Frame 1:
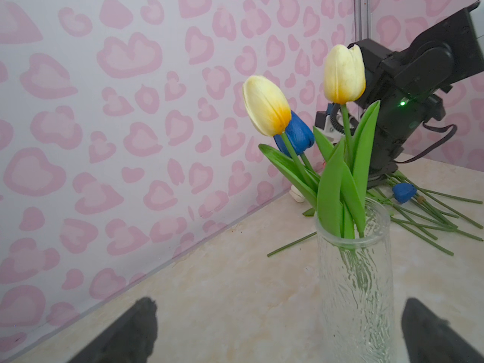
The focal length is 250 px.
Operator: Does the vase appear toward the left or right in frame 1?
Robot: right
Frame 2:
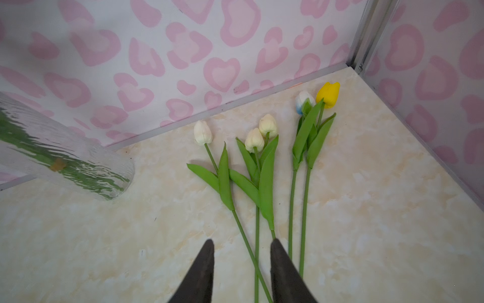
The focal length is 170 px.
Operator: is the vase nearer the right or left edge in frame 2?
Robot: left
